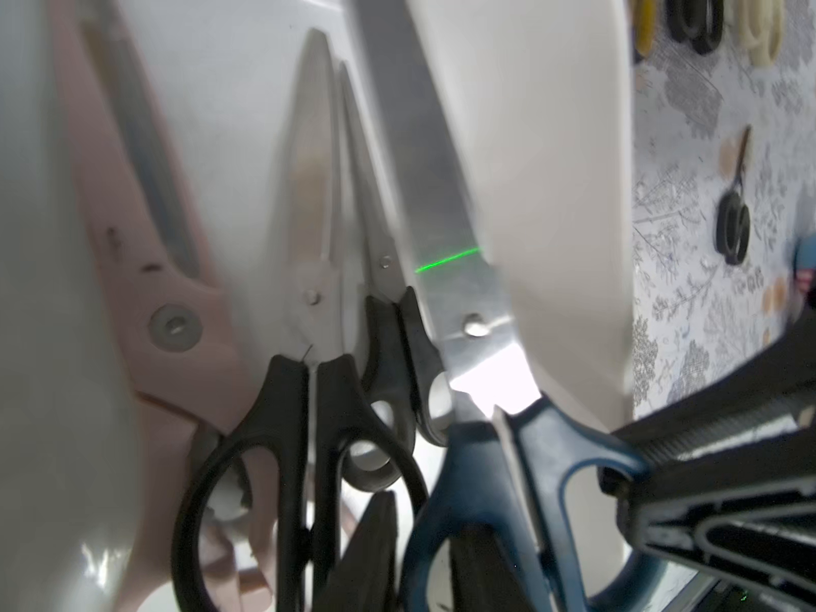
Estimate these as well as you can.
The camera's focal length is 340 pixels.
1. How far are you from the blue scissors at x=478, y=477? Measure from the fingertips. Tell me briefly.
34 millimetres from the fingertips.
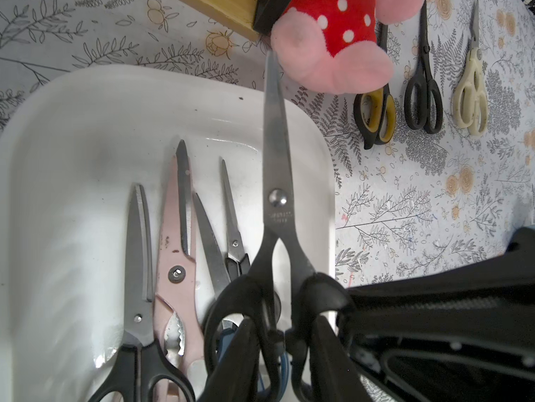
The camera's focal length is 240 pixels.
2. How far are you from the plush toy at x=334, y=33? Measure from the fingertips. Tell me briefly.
180 millimetres from the fingertips.
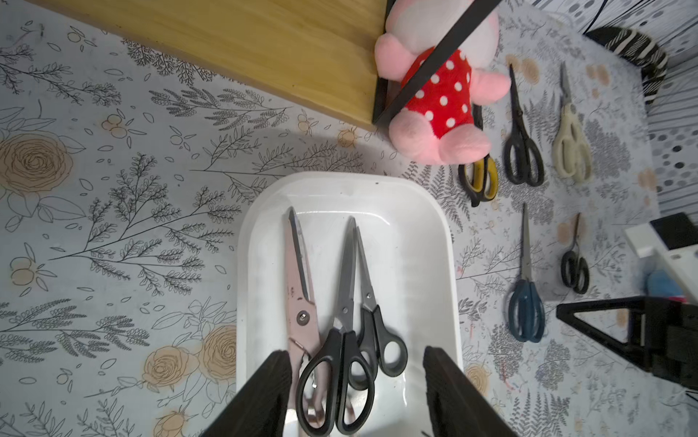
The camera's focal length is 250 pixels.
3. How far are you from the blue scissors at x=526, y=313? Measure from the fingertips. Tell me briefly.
325 millimetres from the fingertips.
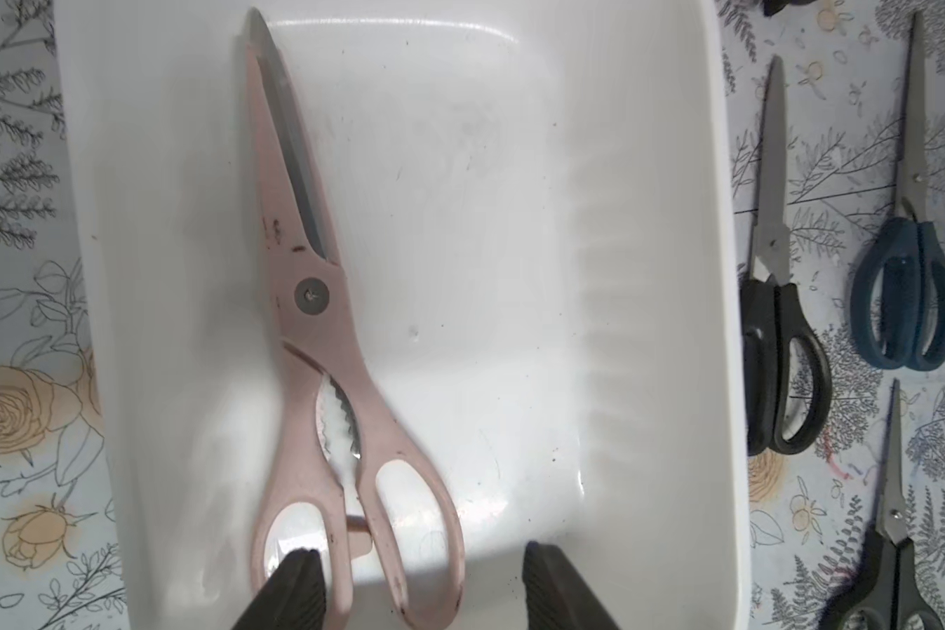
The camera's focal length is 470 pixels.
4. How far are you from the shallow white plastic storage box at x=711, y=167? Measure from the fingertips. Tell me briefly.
129 millimetres from the fingertips.
